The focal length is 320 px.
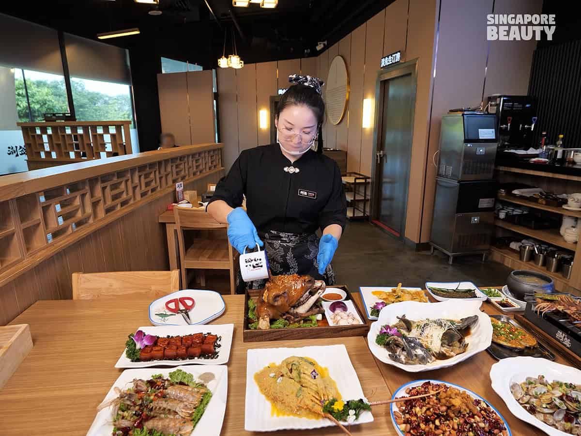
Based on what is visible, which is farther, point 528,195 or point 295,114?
point 528,195

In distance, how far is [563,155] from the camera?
3.46 m

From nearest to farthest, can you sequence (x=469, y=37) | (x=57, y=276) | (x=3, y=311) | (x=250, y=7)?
(x=3, y=311)
(x=57, y=276)
(x=469, y=37)
(x=250, y=7)

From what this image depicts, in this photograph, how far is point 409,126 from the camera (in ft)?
14.9

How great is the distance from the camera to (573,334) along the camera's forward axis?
1.04m

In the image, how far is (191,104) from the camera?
26.0 feet

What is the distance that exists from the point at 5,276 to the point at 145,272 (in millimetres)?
519

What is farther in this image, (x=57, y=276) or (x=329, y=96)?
(x=329, y=96)

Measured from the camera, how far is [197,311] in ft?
4.39

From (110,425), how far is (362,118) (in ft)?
19.8

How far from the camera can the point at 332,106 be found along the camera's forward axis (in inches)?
307

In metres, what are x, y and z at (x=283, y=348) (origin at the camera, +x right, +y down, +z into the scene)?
(-0.02, 0.44, 1.08)

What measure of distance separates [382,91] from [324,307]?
4.88 m

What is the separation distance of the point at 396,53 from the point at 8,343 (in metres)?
5.21

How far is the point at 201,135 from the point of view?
8.12m

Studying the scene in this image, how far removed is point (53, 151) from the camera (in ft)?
15.3

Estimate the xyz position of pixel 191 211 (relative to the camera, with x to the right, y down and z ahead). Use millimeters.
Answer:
(-794, -49, 2605)

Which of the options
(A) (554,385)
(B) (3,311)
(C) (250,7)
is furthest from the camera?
(C) (250,7)

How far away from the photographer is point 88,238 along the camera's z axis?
1962 mm

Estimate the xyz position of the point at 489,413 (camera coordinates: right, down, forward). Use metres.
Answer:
(0.50, 0.50, 0.82)

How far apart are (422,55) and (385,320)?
404 centimetres

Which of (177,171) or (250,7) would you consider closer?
(177,171)

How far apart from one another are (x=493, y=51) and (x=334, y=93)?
154 inches
